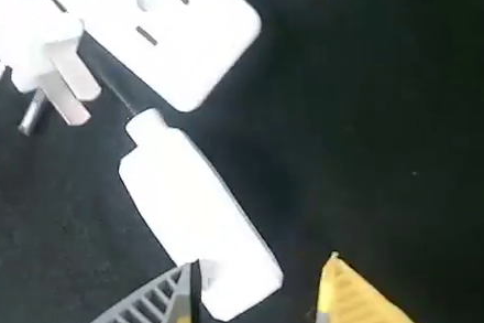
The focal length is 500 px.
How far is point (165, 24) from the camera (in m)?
0.118
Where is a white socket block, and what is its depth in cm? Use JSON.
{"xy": [196, 219], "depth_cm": 12.2}
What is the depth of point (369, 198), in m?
0.149
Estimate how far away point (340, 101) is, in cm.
14.2
